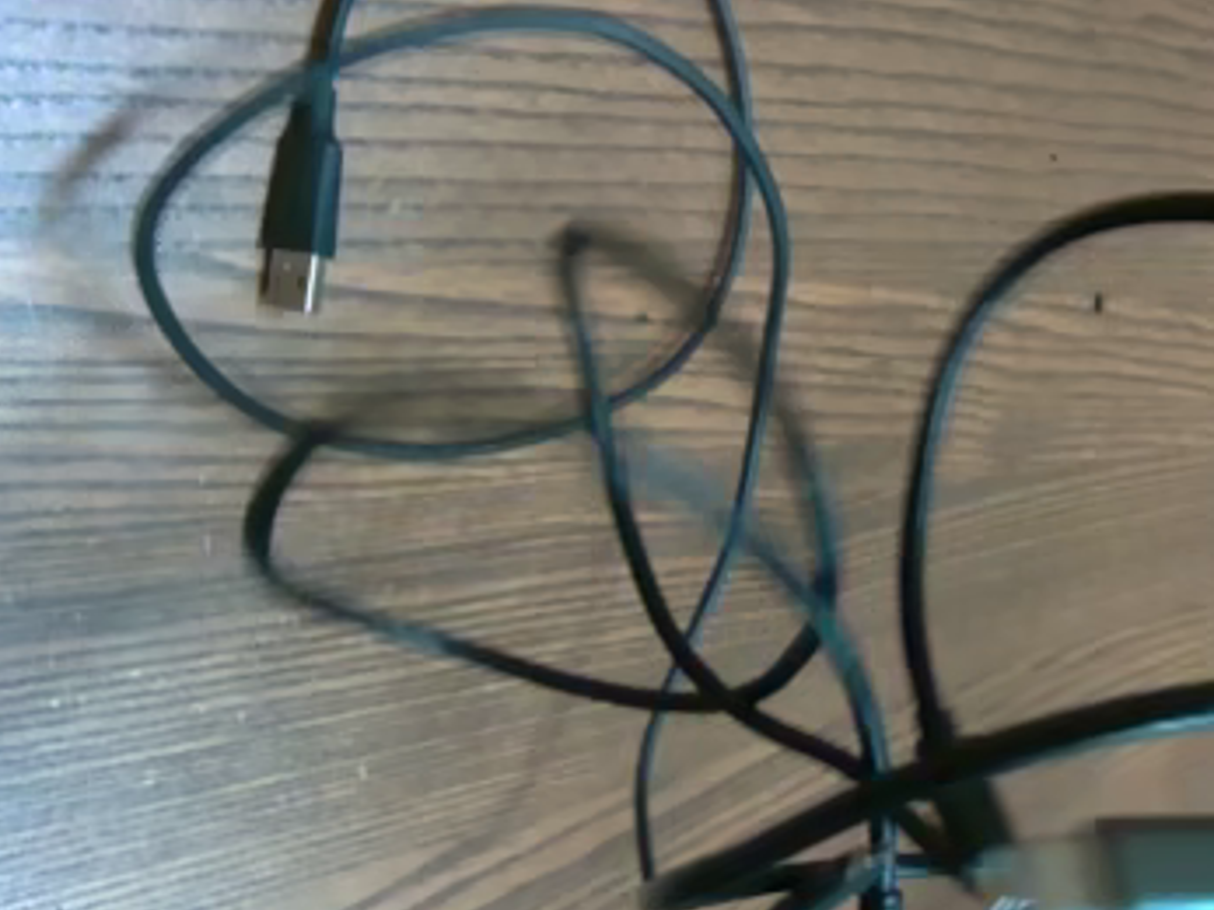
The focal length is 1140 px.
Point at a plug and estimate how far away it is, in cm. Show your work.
Location: (306, 169)
Endpoints: (289, 308), (313, 96)
Size in the image = sqrt((313 - 289)^2 + (308 - 96)^2) = 213 px
True size: about 4.8 cm
Depth = focal length * true size / size in the image = 1140 * 4.8 / 213 = 25.7 cm
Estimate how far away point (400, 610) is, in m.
0.30
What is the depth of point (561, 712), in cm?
35.0
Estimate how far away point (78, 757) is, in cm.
25.7
